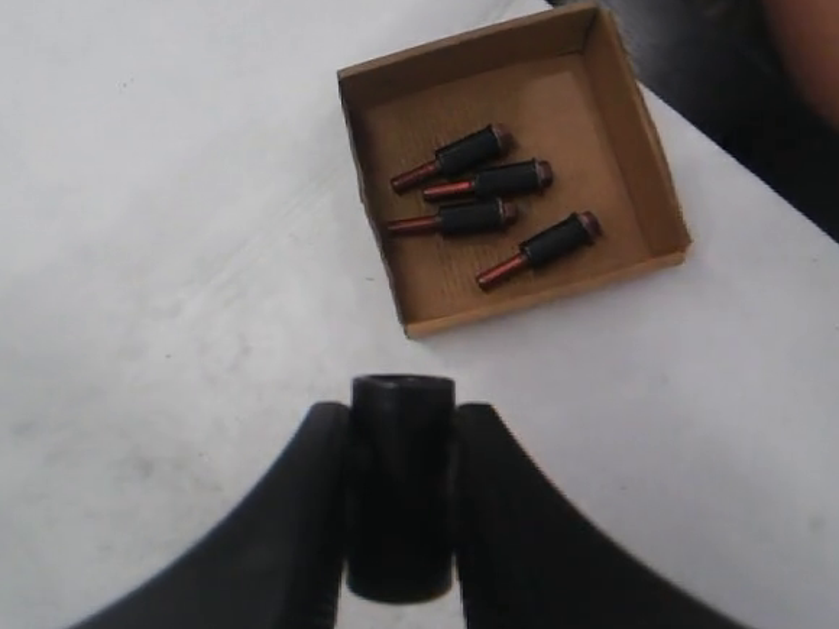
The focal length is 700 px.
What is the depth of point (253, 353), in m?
0.401
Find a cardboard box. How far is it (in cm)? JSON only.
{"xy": [547, 73], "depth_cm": 42.9}
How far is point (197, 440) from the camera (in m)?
0.393
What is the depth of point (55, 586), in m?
0.379
